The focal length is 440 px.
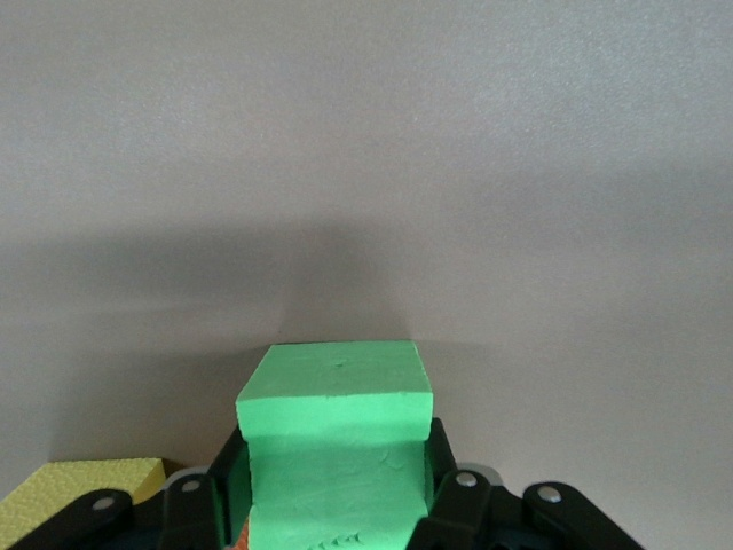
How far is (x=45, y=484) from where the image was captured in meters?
0.20

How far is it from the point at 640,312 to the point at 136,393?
0.734ft

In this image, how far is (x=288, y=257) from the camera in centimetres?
18.2

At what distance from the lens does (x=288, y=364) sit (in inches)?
6.40

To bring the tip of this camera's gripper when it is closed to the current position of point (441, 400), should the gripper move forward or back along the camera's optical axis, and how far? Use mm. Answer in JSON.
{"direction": "forward", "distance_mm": 32}

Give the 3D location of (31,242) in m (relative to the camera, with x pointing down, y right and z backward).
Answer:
(-0.015, -0.145, -0.188)

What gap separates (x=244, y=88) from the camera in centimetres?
16.8

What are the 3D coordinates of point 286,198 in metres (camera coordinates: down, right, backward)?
(-0.031, -0.033, -0.176)

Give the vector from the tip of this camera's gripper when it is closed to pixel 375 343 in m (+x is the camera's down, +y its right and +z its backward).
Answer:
(-0.032, 0.013, -0.022)

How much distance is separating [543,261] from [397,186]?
6.6cm

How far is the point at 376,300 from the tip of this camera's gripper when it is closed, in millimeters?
56

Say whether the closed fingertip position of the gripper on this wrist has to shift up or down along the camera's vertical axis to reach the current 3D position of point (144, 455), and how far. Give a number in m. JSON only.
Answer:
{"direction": "down", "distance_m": 0.026}

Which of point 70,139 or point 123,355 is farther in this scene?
point 123,355

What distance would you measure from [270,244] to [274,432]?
7.7 cm

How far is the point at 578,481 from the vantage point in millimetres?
202

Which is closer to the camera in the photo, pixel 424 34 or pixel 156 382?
pixel 424 34

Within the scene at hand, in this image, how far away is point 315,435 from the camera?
0.441 feet

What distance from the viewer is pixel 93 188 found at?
0.18 meters

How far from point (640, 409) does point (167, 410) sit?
0.21 meters

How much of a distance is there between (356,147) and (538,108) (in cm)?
7.0

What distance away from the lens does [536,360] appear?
0.619 ft

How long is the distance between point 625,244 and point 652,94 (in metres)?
0.06

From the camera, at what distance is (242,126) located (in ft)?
0.56

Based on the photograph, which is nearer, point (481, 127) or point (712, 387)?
point (481, 127)

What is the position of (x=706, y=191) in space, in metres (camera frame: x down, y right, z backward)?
(-0.033, 0.129, -0.168)
